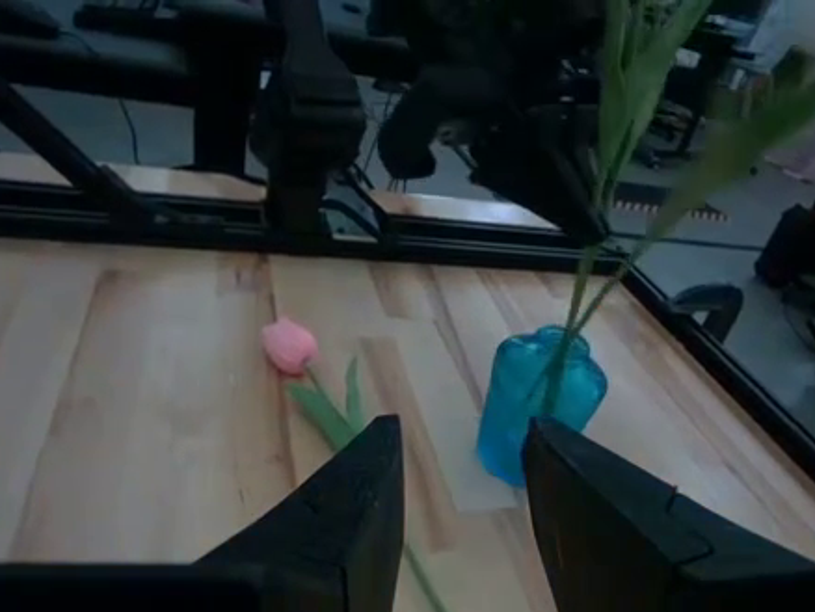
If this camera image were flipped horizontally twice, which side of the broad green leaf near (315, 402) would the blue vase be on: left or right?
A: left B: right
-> B
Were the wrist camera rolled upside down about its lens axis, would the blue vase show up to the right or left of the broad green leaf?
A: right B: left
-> B
